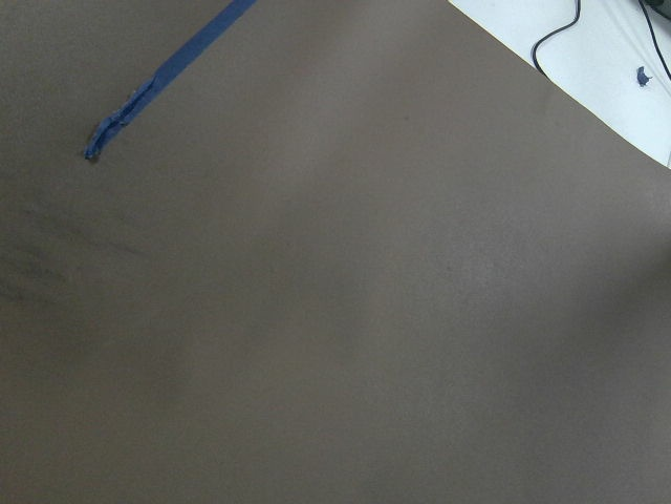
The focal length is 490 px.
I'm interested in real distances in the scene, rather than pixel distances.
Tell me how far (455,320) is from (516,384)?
4.9 cm

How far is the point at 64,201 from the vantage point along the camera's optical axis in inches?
8.84

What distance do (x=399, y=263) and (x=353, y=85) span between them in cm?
11.6

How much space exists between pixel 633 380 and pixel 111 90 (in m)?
0.34

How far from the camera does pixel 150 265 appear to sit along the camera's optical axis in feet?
0.75

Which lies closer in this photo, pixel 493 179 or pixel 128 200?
pixel 128 200

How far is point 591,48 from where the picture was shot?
0.59 metres

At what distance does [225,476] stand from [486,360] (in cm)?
15.0

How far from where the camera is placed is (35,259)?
0.21m

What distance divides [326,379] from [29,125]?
0.19 metres

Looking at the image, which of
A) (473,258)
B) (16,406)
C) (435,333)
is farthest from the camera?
(473,258)

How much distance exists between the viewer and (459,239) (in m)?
0.29

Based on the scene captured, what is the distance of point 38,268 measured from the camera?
21.2 cm

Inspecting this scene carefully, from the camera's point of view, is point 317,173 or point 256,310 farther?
point 317,173

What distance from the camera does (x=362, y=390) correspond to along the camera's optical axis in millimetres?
243

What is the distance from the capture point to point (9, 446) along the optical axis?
0.619 ft

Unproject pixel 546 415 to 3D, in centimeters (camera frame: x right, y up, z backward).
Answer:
(11.8, -9.0, -27.3)

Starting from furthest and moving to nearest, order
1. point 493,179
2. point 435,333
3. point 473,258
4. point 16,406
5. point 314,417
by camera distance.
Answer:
point 493,179
point 473,258
point 435,333
point 314,417
point 16,406

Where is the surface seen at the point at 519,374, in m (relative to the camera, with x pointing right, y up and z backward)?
(0.104, -0.068, -0.276)

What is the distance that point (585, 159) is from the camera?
13.89 inches

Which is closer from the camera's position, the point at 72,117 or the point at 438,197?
the point at 72,117

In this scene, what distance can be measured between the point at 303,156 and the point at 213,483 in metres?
0.17

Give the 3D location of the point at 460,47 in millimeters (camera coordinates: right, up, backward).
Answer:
(89, 147, -346)
